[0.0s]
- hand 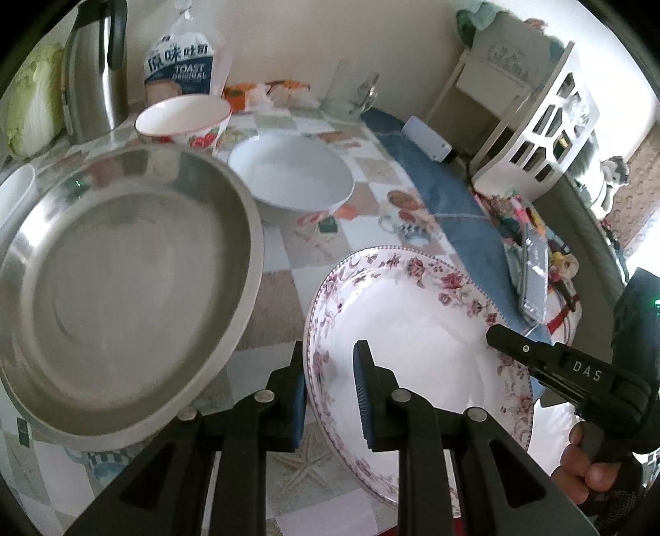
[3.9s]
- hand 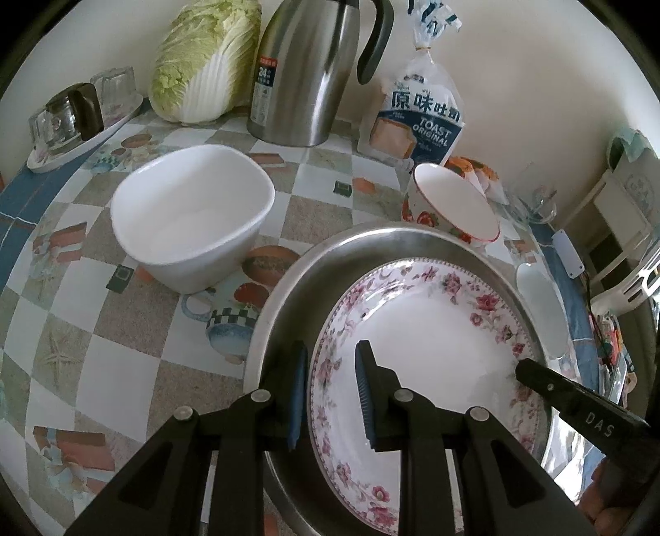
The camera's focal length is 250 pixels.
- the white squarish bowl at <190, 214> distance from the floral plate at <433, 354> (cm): 23.4
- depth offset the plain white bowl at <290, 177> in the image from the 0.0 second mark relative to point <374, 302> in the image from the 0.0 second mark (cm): 7.0
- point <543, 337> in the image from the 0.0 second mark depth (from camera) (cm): 30.1
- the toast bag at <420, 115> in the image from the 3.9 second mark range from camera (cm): 26.0
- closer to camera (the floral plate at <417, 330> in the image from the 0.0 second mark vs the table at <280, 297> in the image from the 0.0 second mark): floral plate
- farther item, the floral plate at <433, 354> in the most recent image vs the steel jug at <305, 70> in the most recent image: steel jug
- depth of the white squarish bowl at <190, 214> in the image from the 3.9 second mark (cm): 20.3
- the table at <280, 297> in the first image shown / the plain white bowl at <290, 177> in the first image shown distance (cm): 12.4
